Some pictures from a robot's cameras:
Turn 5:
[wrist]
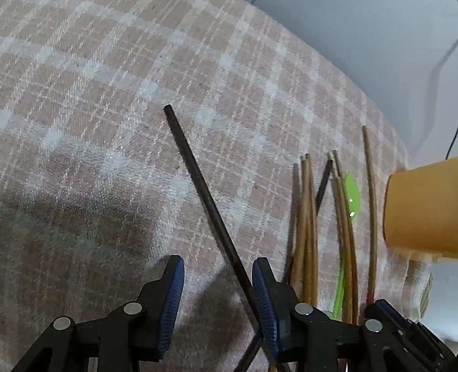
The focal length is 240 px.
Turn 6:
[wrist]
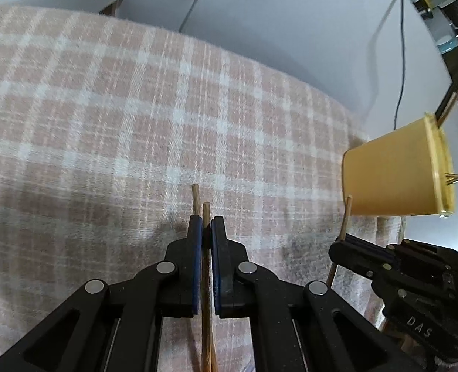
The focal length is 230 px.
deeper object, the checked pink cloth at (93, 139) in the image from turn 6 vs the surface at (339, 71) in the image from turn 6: surface at (339, 71) in the image from turn 6
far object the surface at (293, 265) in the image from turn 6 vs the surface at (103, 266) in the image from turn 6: surface at (293, 265) in the image from turn 6
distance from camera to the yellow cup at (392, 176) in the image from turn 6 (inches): 8
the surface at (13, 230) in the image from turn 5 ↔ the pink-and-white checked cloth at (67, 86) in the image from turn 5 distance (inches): 4
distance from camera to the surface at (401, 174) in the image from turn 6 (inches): 8
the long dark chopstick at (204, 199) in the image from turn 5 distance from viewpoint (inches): 5
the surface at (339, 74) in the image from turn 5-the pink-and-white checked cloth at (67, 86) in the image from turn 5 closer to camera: pink-and-white checked cloth at (67, 86) in the image from turn 5
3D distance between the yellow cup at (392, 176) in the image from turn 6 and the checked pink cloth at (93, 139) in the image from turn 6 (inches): 11
